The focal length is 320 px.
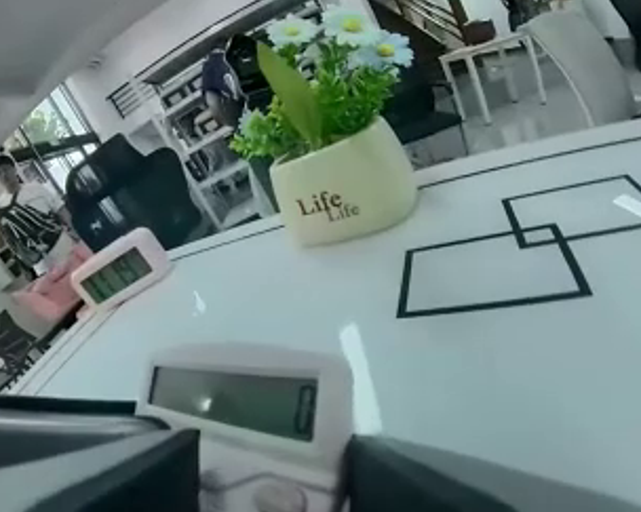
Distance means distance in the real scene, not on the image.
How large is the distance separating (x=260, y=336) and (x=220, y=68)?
71.12 inches

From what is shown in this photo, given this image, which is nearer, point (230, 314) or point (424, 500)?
point (424, 500)

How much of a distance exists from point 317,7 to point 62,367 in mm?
3397

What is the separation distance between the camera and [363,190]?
9.43 inches

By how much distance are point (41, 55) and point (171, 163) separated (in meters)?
3.065

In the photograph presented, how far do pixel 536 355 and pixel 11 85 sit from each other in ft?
14.225

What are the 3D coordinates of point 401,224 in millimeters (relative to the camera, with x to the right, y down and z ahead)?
(64, -25, 251)

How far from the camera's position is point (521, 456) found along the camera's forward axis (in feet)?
0.283

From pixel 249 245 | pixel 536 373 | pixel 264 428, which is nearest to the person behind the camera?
pixel 264 428

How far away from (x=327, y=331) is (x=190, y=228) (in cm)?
100.7

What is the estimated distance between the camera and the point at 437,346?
14.3 centimetres

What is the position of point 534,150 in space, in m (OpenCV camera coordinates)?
(0.190, -0.095, 0.257)

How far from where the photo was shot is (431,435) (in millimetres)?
108

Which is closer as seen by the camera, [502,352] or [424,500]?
[424,500]

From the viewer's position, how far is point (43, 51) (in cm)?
220.6

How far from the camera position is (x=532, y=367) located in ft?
0.367

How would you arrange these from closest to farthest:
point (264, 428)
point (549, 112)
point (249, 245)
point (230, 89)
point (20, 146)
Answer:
point (264, 428) → point (249, 245) → point (230, 89) → point (549, 112) → point (20, 146)

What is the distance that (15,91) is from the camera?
237.5 centimetres

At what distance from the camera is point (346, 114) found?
230 millimetres

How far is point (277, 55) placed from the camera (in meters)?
0.200

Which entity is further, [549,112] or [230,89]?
[549,112]

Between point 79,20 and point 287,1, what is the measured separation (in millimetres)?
1989

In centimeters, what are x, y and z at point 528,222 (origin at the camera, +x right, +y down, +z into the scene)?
(13.0, -2.3, 18.6)
